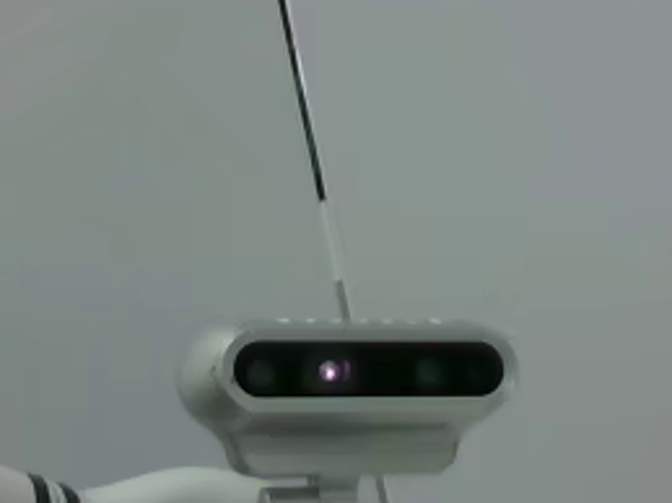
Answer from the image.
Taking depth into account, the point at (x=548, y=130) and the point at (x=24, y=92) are 257mm apart.
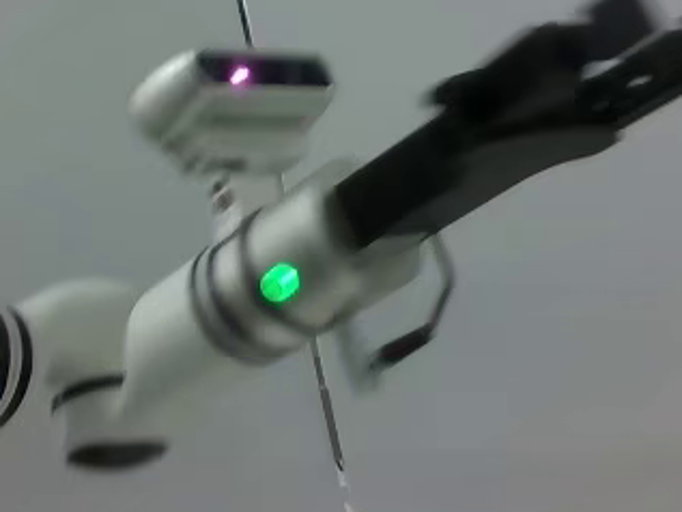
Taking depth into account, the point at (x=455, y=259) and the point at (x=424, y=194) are 313mm apart.
